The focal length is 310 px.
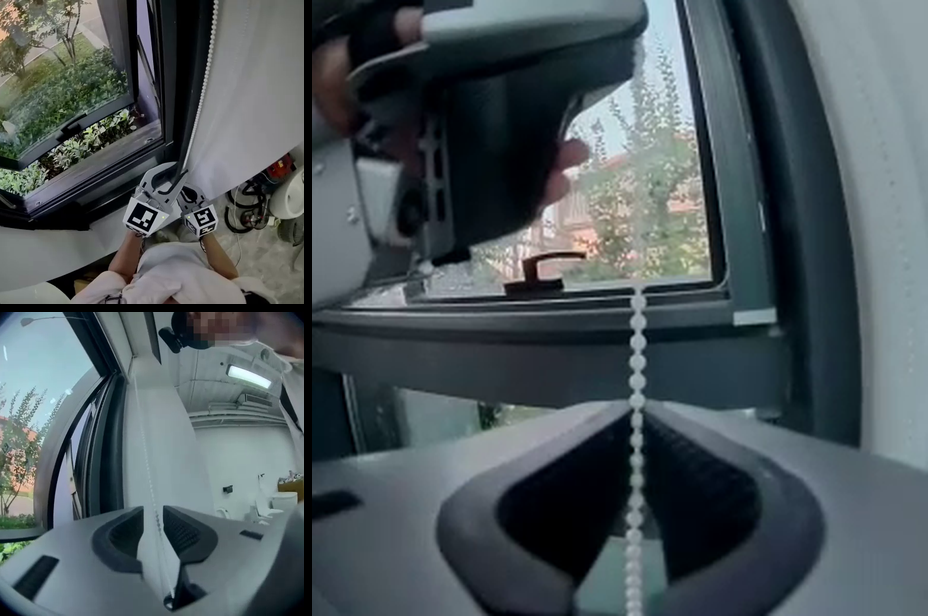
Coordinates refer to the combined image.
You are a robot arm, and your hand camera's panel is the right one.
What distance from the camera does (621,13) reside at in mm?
89

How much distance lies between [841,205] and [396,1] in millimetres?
264

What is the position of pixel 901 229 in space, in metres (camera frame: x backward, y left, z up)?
(-0.117, -0.139, 0.033)

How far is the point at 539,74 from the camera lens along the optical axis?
0.11m

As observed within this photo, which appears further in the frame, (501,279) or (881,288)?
(501,279)

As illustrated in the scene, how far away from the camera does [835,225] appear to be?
170 millimetres

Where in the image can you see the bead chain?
(639, 344)

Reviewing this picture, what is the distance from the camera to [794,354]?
22.1cm

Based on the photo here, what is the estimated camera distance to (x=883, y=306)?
14.5 cm

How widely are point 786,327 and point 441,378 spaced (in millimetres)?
351

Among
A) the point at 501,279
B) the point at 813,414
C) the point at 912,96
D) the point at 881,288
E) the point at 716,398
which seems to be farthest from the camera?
the point at 501,279

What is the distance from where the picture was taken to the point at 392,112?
101mm

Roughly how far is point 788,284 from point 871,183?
9.5cm

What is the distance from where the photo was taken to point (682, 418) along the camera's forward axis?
7.5 centimetres

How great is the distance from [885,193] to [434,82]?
0.22 metres

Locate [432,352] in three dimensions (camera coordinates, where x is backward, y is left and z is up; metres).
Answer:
(-0.329, 0.209, -0.055)

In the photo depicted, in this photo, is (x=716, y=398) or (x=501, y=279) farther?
(x=501, y=279)

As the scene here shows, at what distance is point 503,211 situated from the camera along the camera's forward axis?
132mm

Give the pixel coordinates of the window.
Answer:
(676,149)
